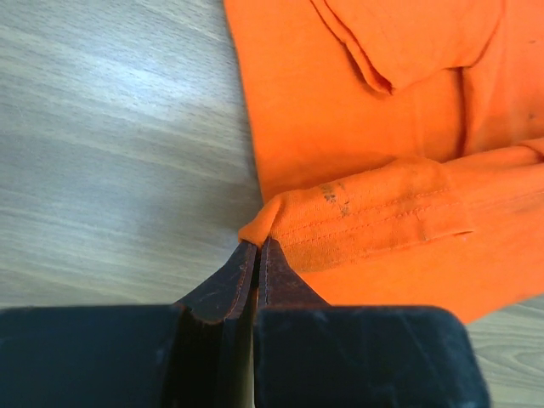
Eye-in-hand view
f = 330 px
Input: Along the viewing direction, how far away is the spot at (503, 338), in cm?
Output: 26
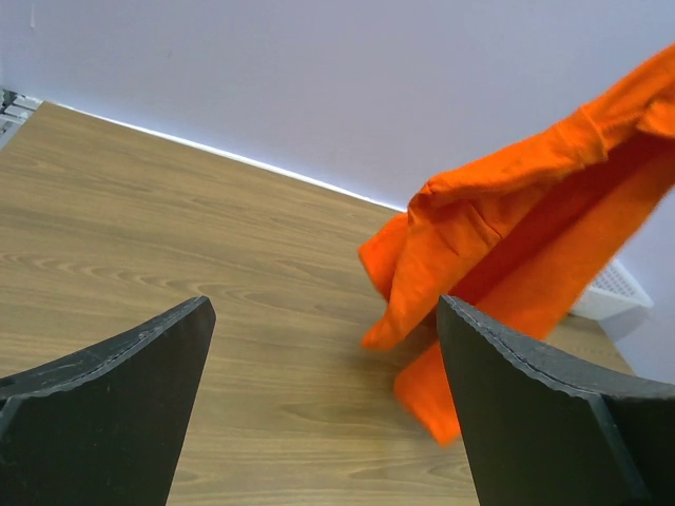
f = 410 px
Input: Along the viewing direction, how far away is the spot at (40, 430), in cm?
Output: 6
